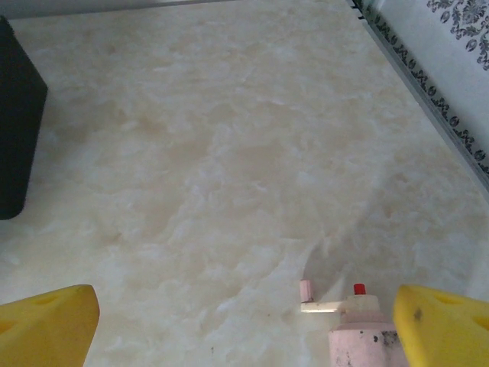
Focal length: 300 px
Input: Does the red nub located at <359, 289> lie on the left-hand or right-hand side of the gripper?
Output: right
Input: How far is the red nub located at <359, 289> in front of your fingers, counting only the direction they point (inches)?
Output: 4.3
